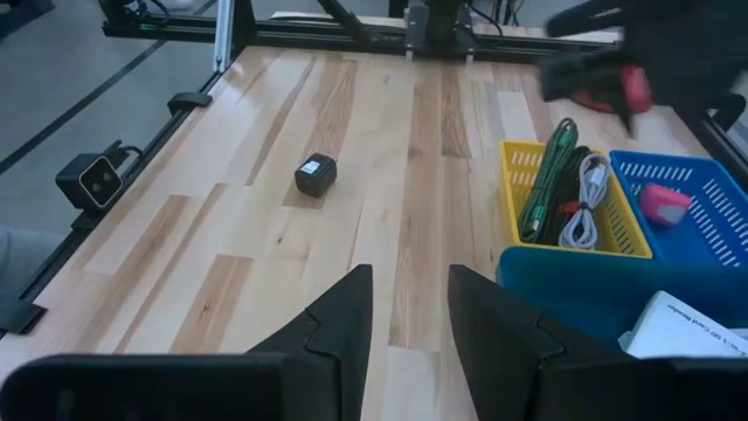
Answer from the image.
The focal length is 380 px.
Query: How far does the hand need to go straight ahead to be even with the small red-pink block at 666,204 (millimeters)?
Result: 275 mm
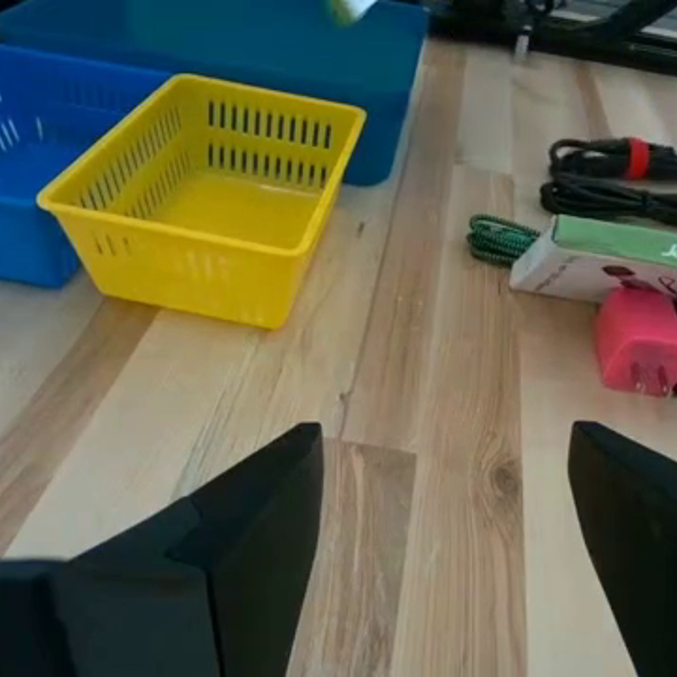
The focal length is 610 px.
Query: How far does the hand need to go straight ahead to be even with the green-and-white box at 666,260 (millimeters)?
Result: 158 mm
